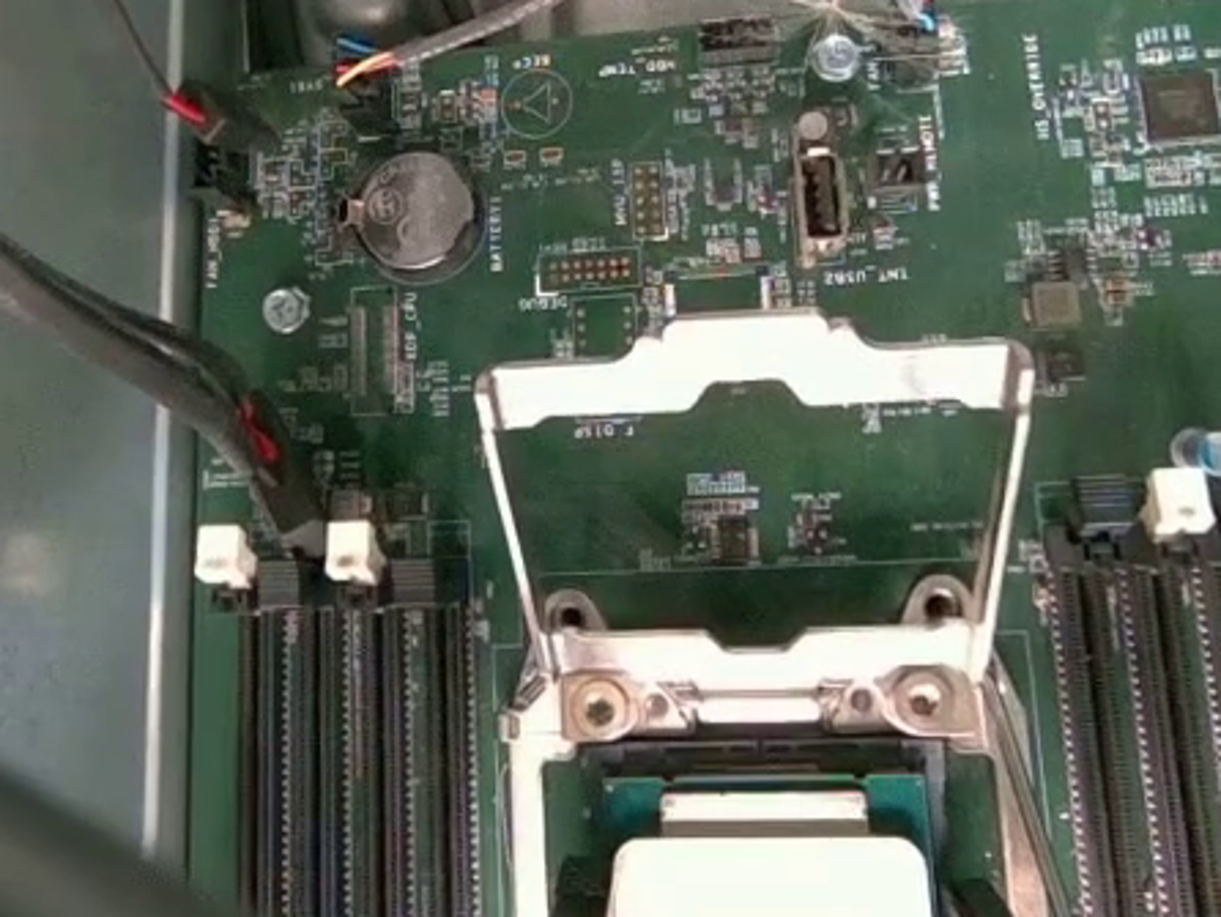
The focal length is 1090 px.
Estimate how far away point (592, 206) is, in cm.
18.0
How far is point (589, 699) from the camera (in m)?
0.160
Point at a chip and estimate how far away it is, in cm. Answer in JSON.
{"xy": [1178, 99], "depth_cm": 16.9}
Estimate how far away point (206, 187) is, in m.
0.183
